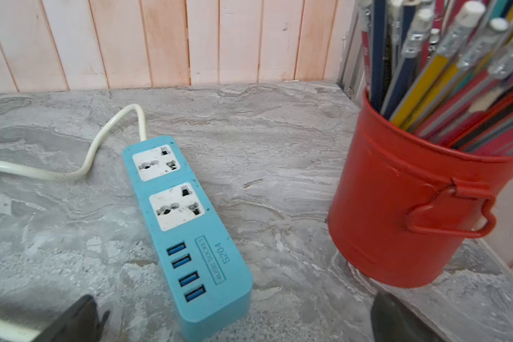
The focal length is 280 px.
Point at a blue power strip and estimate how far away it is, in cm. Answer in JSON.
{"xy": [209, 277], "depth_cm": 18.2}
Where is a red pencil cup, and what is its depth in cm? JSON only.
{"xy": [414, 194], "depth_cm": 16.8}
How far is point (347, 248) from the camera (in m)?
0.223
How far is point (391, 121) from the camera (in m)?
0.164
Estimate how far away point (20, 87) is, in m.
0.469
